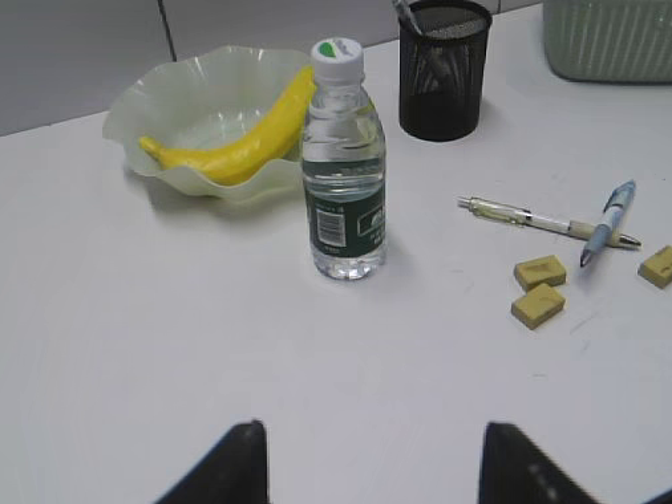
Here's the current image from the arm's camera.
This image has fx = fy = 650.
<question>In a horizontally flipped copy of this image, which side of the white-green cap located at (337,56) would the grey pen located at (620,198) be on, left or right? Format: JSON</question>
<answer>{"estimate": "left"}</answer>
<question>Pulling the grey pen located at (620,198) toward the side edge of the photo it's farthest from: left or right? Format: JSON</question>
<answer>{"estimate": "left"}</answer>
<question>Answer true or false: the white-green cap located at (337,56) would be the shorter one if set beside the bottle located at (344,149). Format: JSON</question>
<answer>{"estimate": "true"}</answer>
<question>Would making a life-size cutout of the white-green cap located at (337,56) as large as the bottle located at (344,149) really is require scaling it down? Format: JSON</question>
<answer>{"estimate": "no"}</answer>
